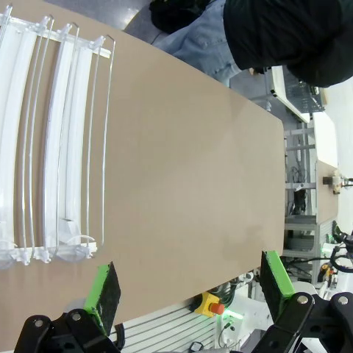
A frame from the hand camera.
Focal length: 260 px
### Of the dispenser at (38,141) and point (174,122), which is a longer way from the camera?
Point (174,122).

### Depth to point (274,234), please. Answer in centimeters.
Approx. 100.3 centimetres.

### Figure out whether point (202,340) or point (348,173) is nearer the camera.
Point (202,340).

